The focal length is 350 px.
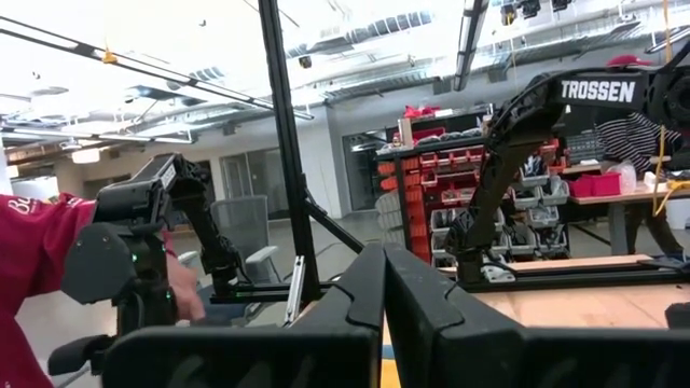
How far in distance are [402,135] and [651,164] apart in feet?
5.374

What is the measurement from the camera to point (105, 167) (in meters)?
4.866

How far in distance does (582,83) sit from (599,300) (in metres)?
0.404

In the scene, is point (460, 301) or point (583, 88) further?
point (583, 88)

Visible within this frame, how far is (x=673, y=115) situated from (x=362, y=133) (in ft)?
15.590

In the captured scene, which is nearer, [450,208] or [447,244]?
[447,244]

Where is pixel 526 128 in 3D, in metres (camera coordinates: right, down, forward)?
(0.256, -0.097, 0.494)

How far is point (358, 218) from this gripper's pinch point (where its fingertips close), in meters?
4.821

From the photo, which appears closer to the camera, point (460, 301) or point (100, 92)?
point (460, 301)

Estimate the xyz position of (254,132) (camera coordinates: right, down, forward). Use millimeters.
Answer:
(-1285, -904, 4879)

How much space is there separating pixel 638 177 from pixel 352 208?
3.360m

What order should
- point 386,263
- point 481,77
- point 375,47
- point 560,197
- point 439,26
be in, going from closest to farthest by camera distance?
point 386,263
point 560,197
point 439,26
point 375,47
point 481,77

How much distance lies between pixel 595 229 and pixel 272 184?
3807 millimetres

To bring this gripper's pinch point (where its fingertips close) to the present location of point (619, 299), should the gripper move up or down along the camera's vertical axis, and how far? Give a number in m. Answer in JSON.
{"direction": "down", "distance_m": 0.156}

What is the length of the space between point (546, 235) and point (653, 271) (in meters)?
1.594

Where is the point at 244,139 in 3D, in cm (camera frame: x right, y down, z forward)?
(-143.7, -79.9, 488.4)

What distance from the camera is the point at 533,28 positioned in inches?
158.28

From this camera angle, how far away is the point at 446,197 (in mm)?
2472

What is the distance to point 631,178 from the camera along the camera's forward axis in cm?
198.3

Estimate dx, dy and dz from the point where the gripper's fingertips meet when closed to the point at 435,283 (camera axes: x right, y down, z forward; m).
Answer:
(0.008, 0.000, -0.034)

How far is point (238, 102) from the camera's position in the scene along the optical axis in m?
4.797

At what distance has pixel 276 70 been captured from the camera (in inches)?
30.34

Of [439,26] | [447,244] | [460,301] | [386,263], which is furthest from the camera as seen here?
[439,26]

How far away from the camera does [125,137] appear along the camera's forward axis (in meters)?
4.826

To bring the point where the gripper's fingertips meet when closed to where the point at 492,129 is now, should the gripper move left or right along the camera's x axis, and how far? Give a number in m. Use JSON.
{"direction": "right", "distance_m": 0.212}

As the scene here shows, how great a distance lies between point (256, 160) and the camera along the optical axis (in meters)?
4.861

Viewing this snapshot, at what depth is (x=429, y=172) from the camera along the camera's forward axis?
2.494 metres
